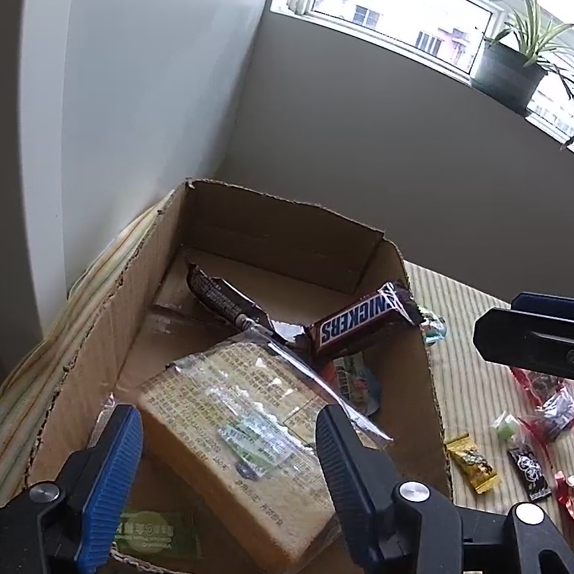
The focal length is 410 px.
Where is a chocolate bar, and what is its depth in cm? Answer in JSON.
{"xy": [349, 330], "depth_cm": 24.6}
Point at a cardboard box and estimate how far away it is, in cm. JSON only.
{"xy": [304, 261], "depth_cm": 32.2}
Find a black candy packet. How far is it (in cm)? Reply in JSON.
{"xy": [522, 455], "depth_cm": 24.2}
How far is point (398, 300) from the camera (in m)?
0.242
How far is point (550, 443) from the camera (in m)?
0.261
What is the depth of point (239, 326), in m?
0.242
